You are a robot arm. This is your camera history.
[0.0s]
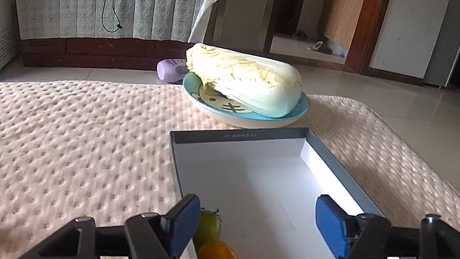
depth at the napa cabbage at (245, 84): 43.5 centimetres
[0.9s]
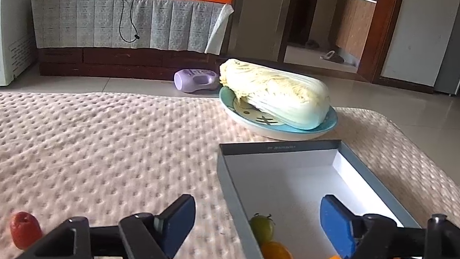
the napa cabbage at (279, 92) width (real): 7.4 centimetres
